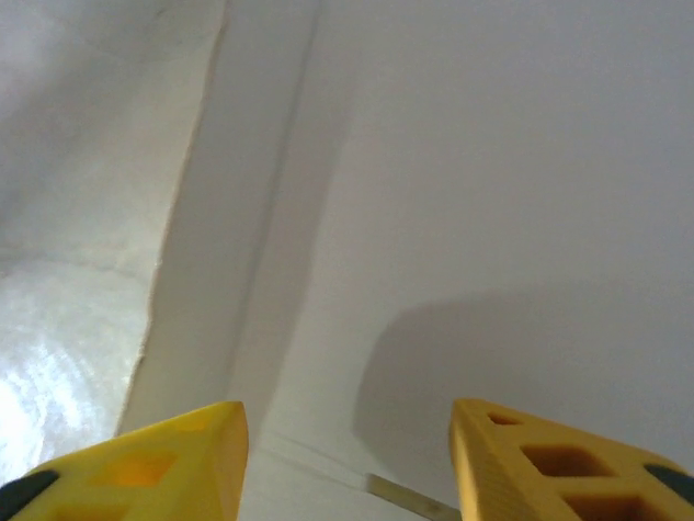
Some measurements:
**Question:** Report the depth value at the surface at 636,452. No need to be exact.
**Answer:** About 7 cm

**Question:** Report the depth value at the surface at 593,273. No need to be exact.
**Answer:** About 11 cm

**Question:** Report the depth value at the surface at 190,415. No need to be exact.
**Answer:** About 8 cm

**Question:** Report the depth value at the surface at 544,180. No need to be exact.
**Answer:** About 11 cm

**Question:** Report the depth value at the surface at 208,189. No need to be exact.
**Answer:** About 15 cm

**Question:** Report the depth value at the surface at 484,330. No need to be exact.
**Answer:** About 11 cm

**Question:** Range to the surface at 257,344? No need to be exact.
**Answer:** About 14 cm

